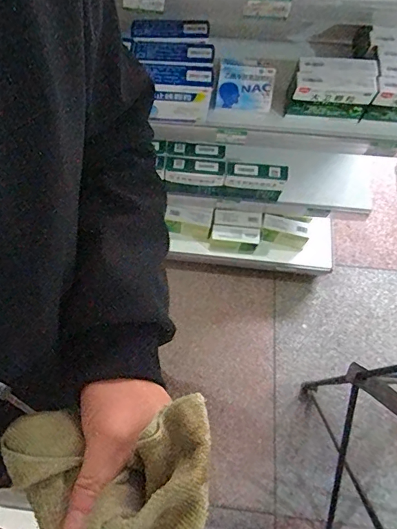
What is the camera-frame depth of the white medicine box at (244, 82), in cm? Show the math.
Opposite edges: (216, 82), (274, 88)
Physical size across the line of sight ≈ 11.6 cm
Size in pixels = √((274 - 216)² + (88 - 82)²) = 58 px
Focal length ≈ 430 px
Distance from the camera = focal length × physical size / size in pixels = 430 × 11.6 / 58 = 86.0 cm
